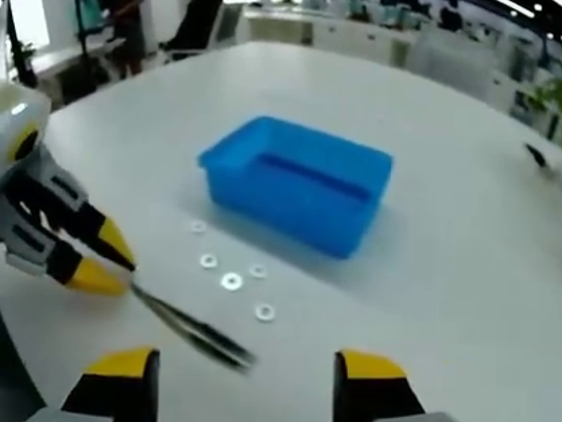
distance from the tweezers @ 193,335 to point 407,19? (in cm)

Approx. 536.2 cm

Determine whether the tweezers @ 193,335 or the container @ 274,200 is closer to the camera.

The tweezers

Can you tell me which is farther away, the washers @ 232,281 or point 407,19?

Point 407,19

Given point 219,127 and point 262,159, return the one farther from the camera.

Point 219,127

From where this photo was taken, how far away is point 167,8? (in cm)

Approx. 271.1 cm

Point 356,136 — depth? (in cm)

Approx. 43.0 cm

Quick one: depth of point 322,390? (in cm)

Approx. 16.7 cm

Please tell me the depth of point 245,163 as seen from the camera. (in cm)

Approx. 33.8 cm

